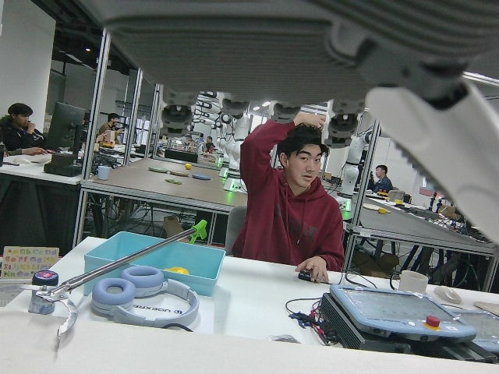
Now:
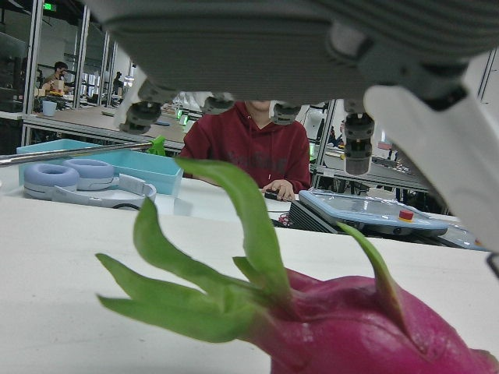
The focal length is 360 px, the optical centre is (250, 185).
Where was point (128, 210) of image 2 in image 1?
[175, 330]
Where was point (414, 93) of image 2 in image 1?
on the gripper
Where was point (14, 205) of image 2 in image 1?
[86, 331]
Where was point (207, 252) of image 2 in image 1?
out of view
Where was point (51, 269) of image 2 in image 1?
out of view
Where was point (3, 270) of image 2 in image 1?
out of view
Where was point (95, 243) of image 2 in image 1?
out of view
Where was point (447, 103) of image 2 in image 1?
on the gripper
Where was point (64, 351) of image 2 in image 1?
out of view
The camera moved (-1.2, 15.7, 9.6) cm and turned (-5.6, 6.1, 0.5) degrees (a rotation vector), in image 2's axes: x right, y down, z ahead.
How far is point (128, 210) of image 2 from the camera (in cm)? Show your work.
In image 1: (175, 330)
Lens distortion: small
Without the rotation = (175, 330) rotated by (5.6, -6.1, -0.5) degrees = (138, 295)
Disparity in y = 295 - 210 = 85 px
Pixels from centre = 295 - 185 = 110 px
Depth = (focal length * move down - pixels from centre * move ahead) / disparity = (360 * 15.7 - 110 * 9.6) / 85 = (5652 - 1056) / 85 = 4596 / 85 = 54.1 cm
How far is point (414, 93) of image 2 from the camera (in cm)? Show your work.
In image 1: it moves with the camera, so can't triangulate
Estimated depth ~ 8.1 cm
